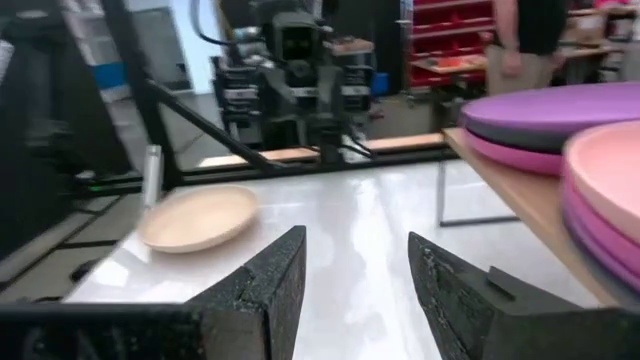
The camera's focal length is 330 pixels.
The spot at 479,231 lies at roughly 43.9 cm from the camera.
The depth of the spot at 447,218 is 47.5 cm.
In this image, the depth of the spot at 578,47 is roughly 248.9 cm.
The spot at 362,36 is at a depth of 349.9 cm.
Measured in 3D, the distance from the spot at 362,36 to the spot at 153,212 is 345.1 cm.
